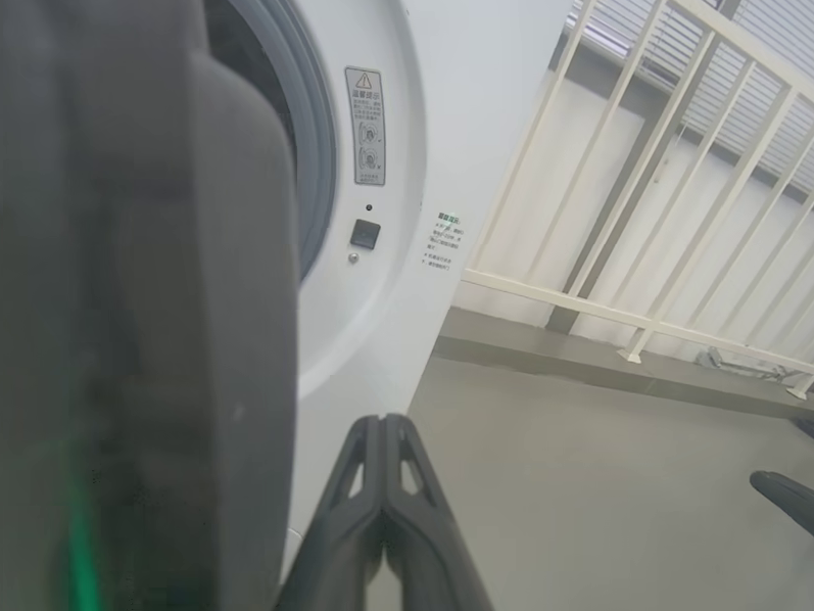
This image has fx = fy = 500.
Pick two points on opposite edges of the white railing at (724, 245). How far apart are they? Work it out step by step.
True size ≈ 70.7 cm
Endpoints: (680, 339), (805, 76)
Size in the image = √((805 - 680)² + (339 - 76)²) = 291 px
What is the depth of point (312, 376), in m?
0.448
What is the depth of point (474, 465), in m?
0.959
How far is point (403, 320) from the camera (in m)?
0.443
